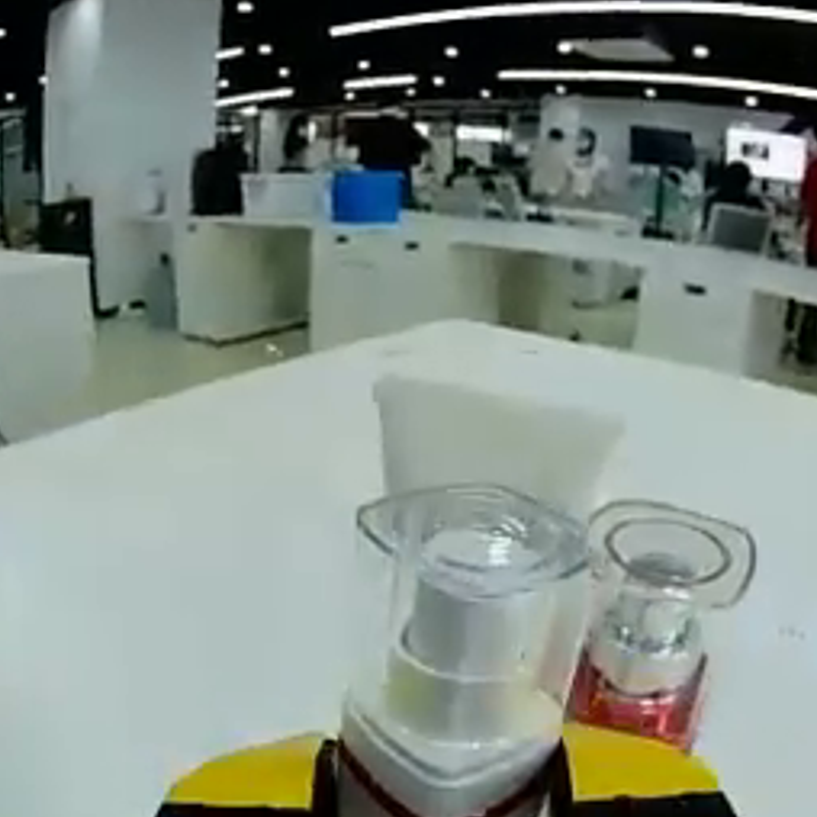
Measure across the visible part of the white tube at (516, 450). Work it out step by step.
Actual span ~ 5.5 cm
Edge pixels: (380, 431), (607, 463)
Apparent span = sqrt((607 - 380)**2 + (463 - 431)**2) = 229 px
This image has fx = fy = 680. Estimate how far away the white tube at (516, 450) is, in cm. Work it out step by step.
Distance = focal length * actual span / apparent span = 680 * 5.5 / 229 = 16.3 cm
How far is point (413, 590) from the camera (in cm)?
8.9
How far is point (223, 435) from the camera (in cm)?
61.9
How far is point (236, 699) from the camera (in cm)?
30.7
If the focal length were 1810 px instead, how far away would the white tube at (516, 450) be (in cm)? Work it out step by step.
Distance = focal length * actual span / apparent span = 1810 * 5.5 / 229 = 43.5 cm
